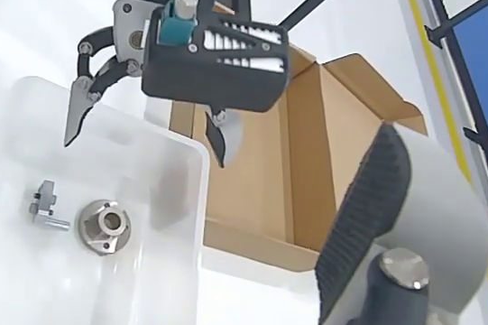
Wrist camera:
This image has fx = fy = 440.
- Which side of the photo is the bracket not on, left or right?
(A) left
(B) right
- B
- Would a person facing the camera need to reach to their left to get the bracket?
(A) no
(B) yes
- A
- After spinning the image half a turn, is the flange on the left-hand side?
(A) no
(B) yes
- A
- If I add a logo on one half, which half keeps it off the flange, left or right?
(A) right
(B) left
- A
